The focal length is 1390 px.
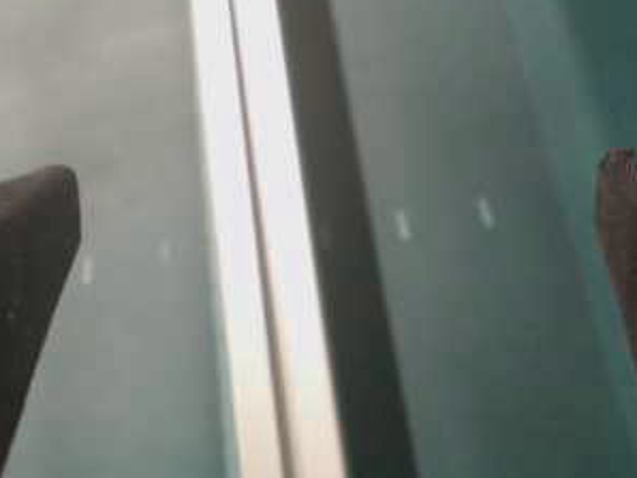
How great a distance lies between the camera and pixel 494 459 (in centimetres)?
40.9

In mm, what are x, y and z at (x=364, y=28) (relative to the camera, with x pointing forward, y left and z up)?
(497, -17, 76)

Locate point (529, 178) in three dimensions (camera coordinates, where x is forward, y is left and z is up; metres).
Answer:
(0.461, -0.070, 0.020)

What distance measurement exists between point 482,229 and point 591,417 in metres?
0.073

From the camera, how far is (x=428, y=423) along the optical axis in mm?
417

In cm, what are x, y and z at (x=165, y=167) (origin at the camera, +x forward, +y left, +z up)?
(46.6, 5.1, 2.4)

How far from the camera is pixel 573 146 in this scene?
0.465 meters

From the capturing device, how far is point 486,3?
0.501m

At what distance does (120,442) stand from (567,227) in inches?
6.15

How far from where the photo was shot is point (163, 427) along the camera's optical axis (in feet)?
1.368

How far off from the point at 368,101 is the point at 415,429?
0.123 metres

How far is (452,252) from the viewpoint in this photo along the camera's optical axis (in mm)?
448

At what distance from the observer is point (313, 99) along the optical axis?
479mm

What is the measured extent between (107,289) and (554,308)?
0.460 ft

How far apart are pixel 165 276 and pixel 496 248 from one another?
0.349 ft

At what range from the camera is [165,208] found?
1.502ft

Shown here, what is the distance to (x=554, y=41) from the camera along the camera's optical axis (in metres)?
0.491

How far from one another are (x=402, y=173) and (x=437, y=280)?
42 millimetres
